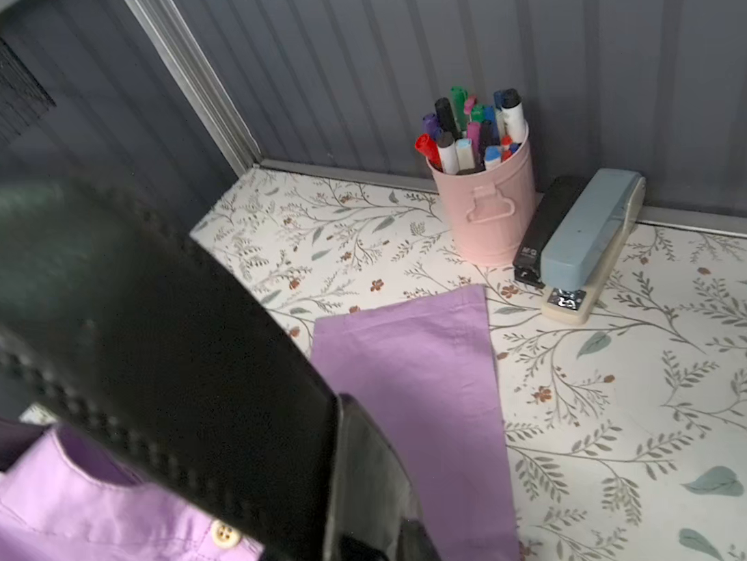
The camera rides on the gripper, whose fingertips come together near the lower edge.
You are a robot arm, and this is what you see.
the blue-grey stapler at pixel x=577, y=258 distance from fingertips:
33.2 centimeters.
